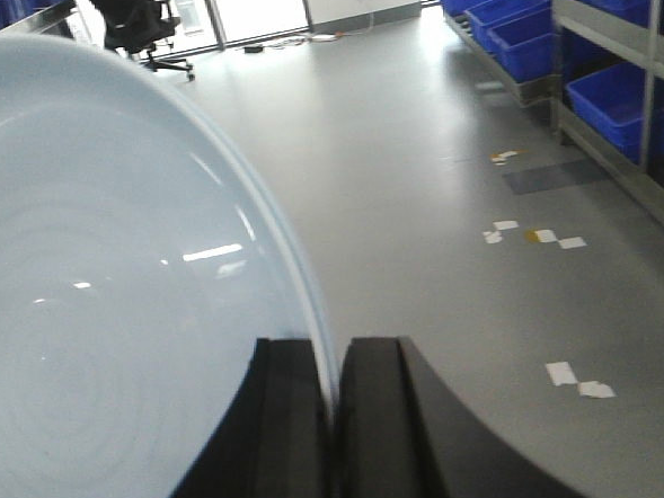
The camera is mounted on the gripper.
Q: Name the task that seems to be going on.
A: Holding or carrying a plate
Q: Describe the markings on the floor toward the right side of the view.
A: The grey floor has small, scattered patches that are mostly white, with a few yellowish ones.
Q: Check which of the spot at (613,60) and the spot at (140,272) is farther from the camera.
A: The spot at (613,60) is farther.
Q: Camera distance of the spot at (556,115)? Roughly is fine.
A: 2.3 meters.
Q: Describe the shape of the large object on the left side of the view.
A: It has a smooth, rounded edge, like part of a circle or oval.
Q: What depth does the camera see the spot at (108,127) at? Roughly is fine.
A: Somewhere near 0.2 meters.
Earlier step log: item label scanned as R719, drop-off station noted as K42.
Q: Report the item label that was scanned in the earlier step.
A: R719
